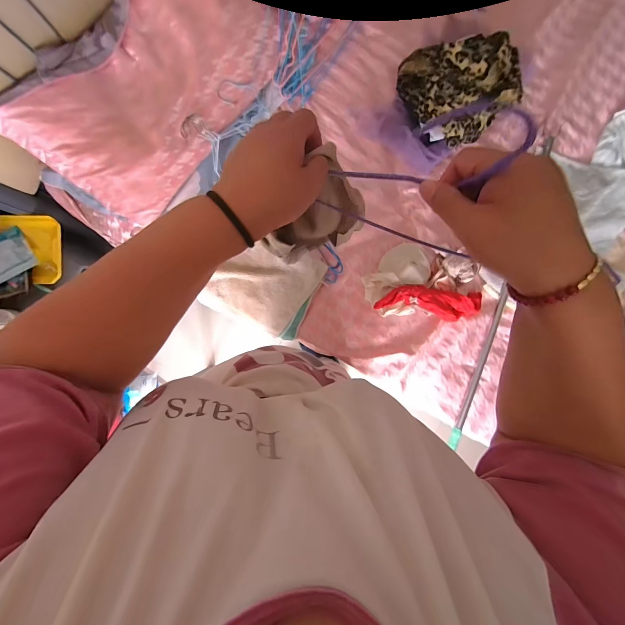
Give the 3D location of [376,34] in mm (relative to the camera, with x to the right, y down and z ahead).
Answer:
(186, -812, 866)

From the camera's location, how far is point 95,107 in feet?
2.357

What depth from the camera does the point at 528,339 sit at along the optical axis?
0.241 metres

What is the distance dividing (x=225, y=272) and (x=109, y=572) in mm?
769

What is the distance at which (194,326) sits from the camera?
1.309 m

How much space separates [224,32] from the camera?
744 mm

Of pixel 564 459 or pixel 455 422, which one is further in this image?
pixel 455 422

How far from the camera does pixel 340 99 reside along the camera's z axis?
86.2cm

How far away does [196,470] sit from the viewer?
0.604 feet

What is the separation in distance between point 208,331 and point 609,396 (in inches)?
51.52

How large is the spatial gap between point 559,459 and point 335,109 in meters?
0.949

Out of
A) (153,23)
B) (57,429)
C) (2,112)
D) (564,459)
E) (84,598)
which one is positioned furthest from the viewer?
(153,23)

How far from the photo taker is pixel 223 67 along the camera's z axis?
76.6cm

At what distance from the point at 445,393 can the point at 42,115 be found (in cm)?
122.0

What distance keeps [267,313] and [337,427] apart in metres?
0.641

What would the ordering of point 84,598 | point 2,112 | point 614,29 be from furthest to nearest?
point 614,29 → point 2,112 → point 84,598

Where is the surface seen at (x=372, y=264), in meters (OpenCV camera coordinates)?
(0.177, -0.140, 0.875)

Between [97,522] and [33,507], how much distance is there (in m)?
0.049

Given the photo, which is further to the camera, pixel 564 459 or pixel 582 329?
pixel 564 459

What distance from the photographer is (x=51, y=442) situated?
0.605ft

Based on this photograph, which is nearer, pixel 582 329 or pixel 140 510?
pixel 140 510

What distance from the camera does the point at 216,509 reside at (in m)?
0.169

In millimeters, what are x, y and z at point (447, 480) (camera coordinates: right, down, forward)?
(100, 124, 220)
